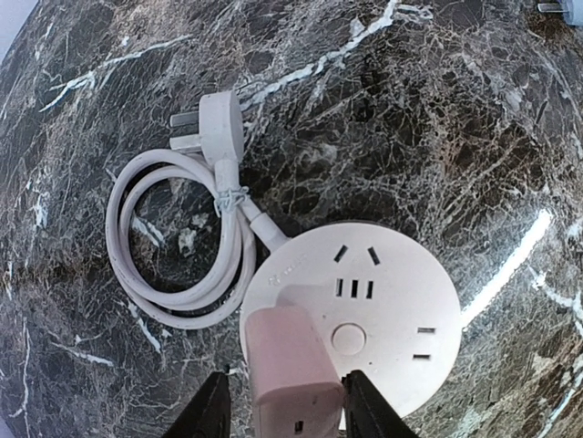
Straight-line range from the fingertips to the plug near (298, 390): 17 mm.
